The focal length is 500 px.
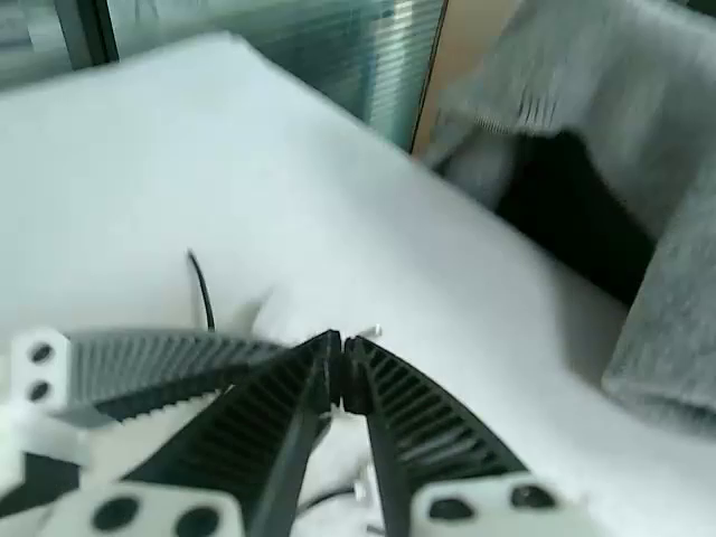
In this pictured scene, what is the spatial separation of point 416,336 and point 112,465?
0.238 meters

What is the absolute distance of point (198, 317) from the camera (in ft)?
1.318

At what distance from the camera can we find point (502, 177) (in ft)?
1.754

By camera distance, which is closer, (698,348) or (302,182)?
(698,348)

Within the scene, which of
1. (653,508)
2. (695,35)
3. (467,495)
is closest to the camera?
(467,495)

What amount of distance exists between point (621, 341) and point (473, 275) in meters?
0.144

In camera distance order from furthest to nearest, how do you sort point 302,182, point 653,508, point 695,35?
point 302,182
point 653,508
point 695,35

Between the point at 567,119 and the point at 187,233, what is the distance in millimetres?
329

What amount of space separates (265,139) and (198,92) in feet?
0.355

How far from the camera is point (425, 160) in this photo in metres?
0.563

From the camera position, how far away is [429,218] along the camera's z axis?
19.87 inches

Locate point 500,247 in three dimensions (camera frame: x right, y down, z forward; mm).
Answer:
(130, -21, 492)

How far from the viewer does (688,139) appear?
30.1 centimetres

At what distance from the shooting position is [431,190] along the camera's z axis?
52.9 cm

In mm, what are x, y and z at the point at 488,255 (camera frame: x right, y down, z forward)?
(116, -13, 484)

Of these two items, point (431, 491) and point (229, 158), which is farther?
point (229, 158)

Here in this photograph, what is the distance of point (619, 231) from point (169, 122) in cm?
45.3

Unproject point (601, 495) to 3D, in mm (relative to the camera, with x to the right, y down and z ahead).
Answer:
(168, 163, 364)

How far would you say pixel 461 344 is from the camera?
423 mm

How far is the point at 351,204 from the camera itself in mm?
504

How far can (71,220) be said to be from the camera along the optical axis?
1.442 ft

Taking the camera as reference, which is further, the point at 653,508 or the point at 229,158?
the point at 229,158
